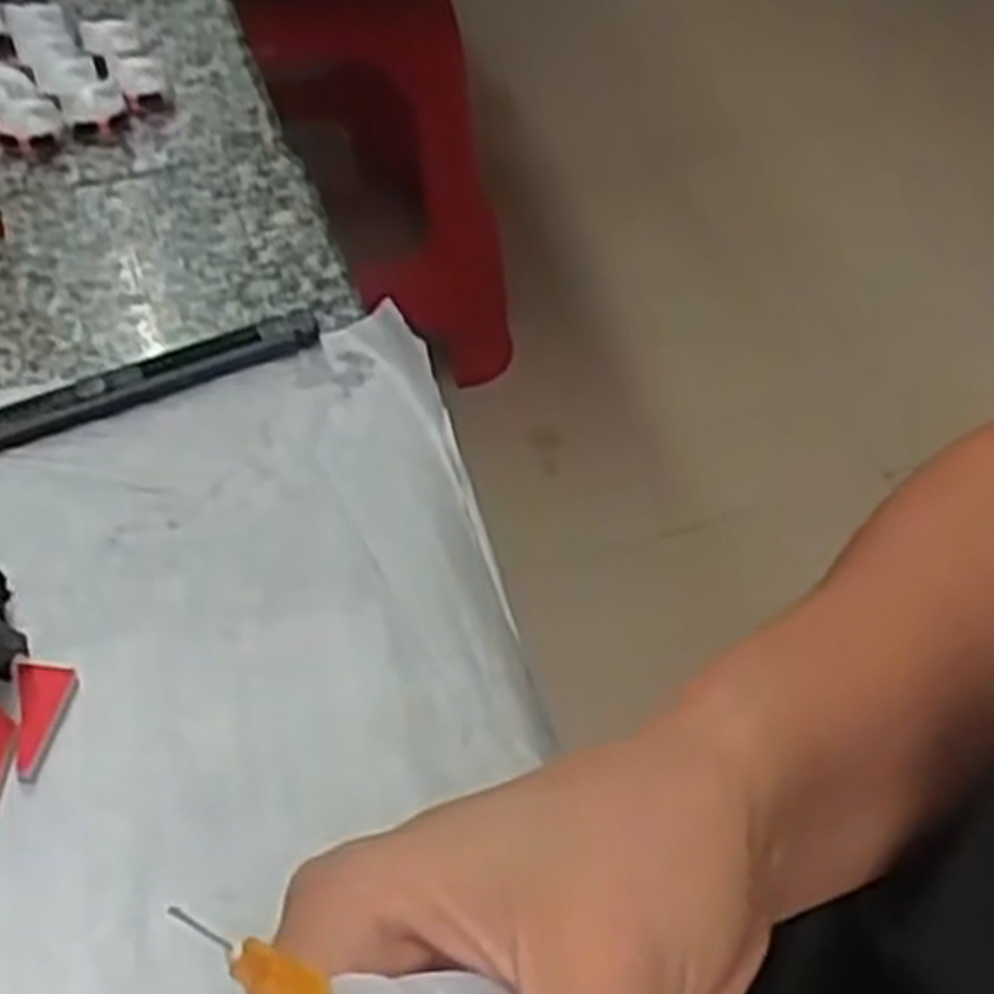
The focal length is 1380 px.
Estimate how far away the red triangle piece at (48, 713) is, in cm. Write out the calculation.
Opposite edges: (31, 660), (30, 783)
Actual size ≈ 3.3 cm
Size in the image = √((31 − 30)² + (783 − 660)²) = 123 px
Depth = focal length × actual size ÷ size in the image = 1380 × 3.3 ÷ 123 = 37.0 cm
